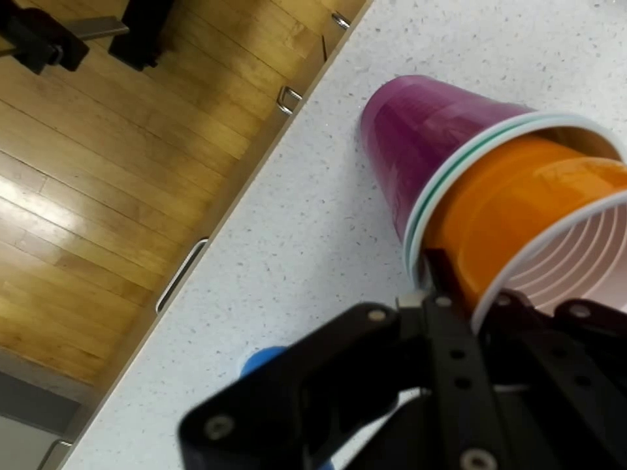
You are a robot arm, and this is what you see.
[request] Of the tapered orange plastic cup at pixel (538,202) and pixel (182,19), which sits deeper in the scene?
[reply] Pixel (182,19)
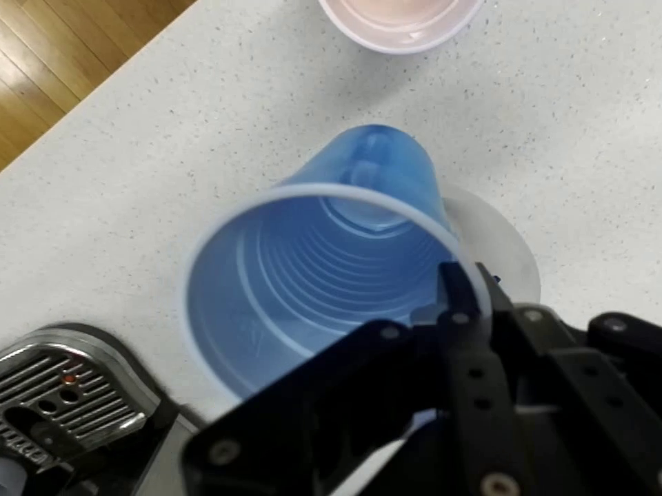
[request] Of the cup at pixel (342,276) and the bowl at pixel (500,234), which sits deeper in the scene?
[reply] The bowl
